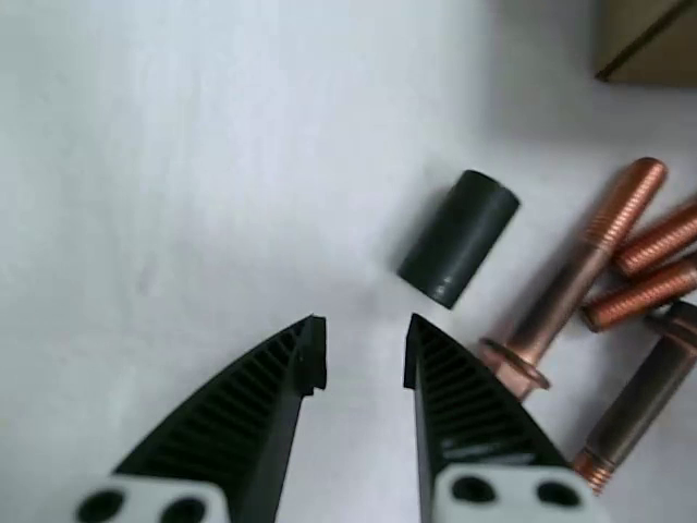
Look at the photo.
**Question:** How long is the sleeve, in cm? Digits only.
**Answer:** 3.5

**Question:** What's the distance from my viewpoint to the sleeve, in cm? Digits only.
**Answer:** 12.8

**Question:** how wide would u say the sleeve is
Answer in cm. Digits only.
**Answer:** 1.7

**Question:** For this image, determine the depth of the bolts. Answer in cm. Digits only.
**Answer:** 13.2

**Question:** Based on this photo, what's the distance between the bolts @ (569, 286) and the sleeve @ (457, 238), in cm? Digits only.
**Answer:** 3.3

